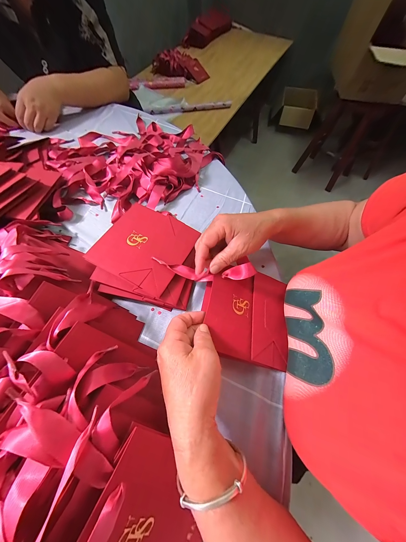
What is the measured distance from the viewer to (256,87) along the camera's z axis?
1.753 meters

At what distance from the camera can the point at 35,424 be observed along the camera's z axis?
0.155 metres

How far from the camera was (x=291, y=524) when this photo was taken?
188mm

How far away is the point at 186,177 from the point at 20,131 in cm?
54.3

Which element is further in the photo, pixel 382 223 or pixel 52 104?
pixel 52 104

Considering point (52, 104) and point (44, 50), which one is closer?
point (52, 104)

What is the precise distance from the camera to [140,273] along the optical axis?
0.298 meters

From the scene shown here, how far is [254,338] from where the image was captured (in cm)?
26.3

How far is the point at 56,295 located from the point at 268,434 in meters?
0.313

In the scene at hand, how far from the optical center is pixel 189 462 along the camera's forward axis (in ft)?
0.499

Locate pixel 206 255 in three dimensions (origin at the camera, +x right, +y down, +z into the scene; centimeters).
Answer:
(0.6, -2.2, 27.5)

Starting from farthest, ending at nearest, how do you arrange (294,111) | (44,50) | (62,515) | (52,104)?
(294,111)
(44,50)
(52,104)
(62,515)

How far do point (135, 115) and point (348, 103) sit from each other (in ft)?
6.405

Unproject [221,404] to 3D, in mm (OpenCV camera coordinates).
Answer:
(24, 172, 254)

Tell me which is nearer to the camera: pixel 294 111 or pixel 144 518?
pixel 144 518

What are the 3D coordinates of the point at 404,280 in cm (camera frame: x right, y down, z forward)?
(17.7, 0.8, 17.3)

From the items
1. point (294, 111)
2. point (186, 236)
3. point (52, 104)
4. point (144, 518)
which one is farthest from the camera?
point (294, 111)

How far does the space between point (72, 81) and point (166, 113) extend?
0.911m

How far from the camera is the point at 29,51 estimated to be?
0.657 meters

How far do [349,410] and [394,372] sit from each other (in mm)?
49

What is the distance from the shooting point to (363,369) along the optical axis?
0.178 m

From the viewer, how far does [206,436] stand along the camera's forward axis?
6.35 inches

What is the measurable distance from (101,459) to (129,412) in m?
0.038
